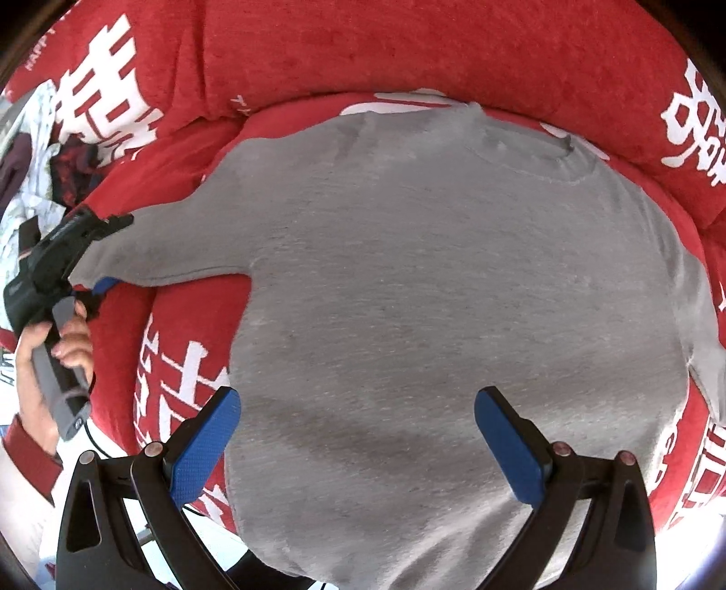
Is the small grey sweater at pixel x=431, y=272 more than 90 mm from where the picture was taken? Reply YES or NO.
YES
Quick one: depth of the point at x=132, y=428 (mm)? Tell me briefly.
From the lens, the point at x=132, y=428 is about 246 mm away.
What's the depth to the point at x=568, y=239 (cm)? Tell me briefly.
From the viewpoint of this photo, the point at x=568, y=239 is 17.0 cm away.
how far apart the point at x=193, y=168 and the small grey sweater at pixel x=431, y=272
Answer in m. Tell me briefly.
The point at x=193, y=168 and the small grey sweater at pixel x=431, y=272 are 0.337 m apart.
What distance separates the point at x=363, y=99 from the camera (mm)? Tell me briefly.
Looking through the camera, the point at x=363, y=99 is about 251 mm away.
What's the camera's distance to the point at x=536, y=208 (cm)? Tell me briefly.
From where the picture was taken, the point at x=536, y=208 is about 18.2 cm away.
